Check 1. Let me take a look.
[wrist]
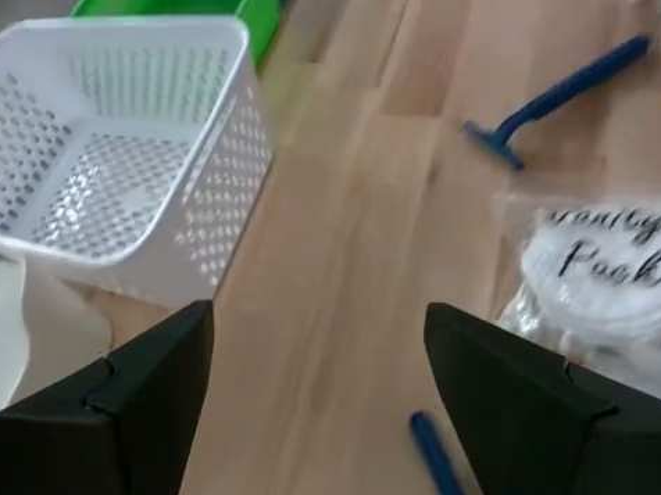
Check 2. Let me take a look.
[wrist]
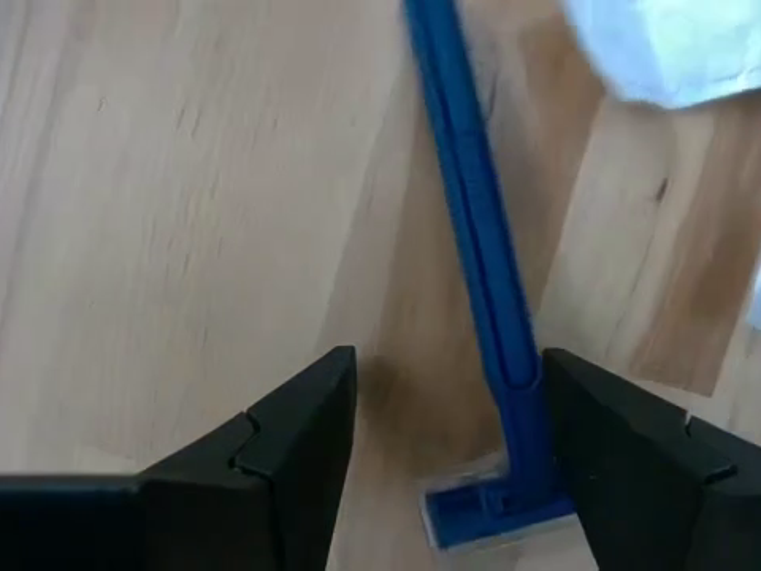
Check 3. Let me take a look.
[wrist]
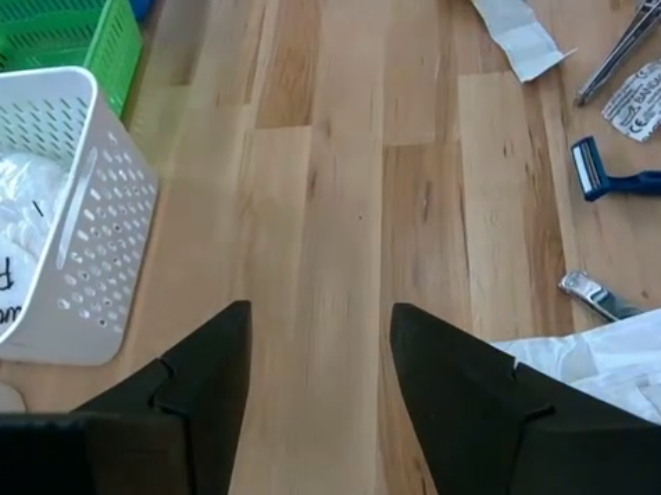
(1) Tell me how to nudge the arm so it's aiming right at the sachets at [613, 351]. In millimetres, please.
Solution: right: 130 / down: 48
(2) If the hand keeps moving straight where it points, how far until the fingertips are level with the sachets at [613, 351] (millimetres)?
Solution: 67
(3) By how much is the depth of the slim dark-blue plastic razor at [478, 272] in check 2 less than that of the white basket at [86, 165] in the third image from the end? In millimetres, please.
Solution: 231
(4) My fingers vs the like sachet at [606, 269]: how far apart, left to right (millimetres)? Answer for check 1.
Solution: right: 118
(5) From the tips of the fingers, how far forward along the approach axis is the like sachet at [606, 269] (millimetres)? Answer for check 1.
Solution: 67
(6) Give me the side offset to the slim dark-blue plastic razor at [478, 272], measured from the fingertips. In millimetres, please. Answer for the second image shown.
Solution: right: 5
